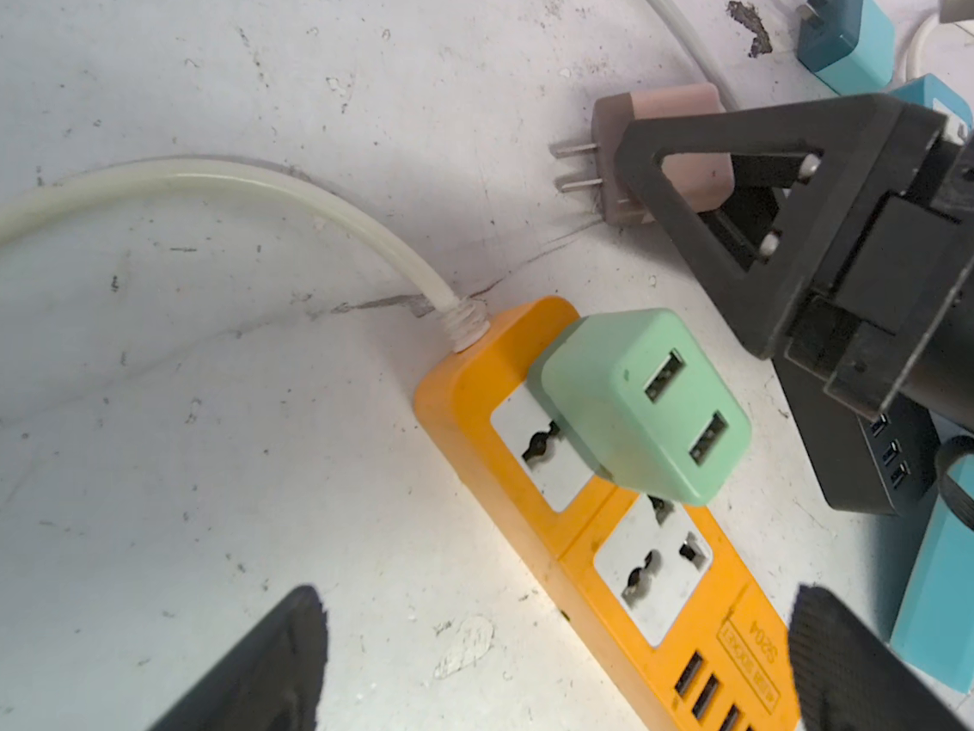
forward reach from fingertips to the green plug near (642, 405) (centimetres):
4
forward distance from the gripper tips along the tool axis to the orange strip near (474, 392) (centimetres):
7
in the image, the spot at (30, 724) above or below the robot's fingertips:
below
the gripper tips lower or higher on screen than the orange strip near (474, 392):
lower
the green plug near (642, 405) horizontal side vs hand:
right
